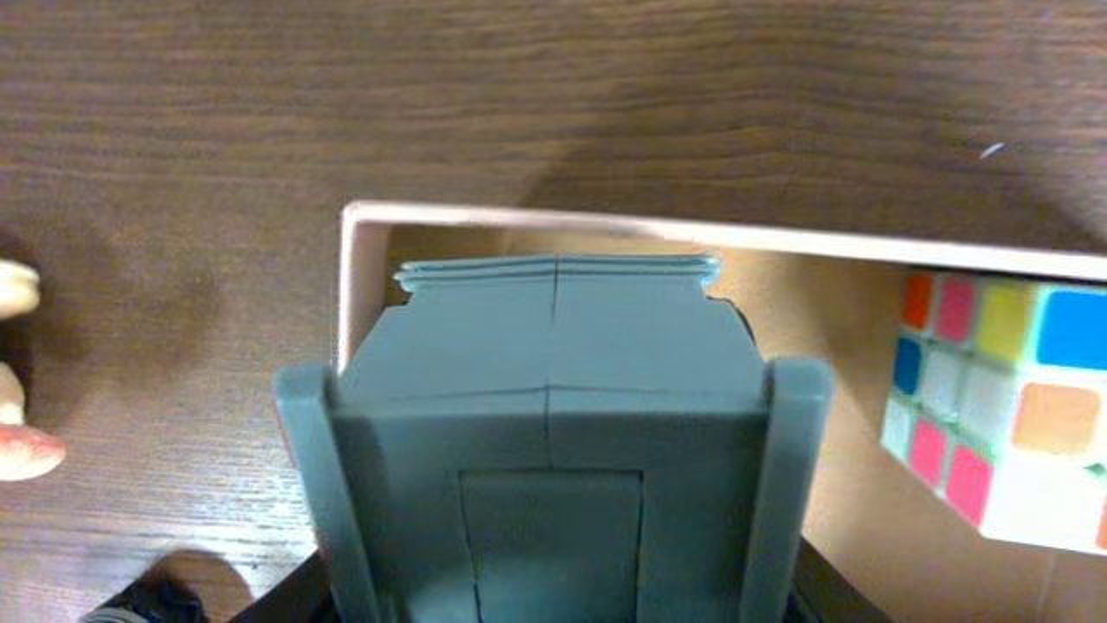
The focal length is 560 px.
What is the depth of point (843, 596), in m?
0.060
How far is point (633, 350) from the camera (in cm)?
6.7
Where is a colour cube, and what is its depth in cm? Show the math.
Position in the image: (997, 400)
Edge pixels: (990, 538), (1013, 279)
Size in the image = √((1013 − 990)² + (538 − 279)²) = 260 px
Actual size ≈ 6.0 cm
Depth = focal length × actual size / size in the image = 560 × 6.0 / 260 = 12.9 cm
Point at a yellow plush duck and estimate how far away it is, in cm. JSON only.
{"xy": [31, 452], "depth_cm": 18.4}
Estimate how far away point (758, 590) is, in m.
0.064
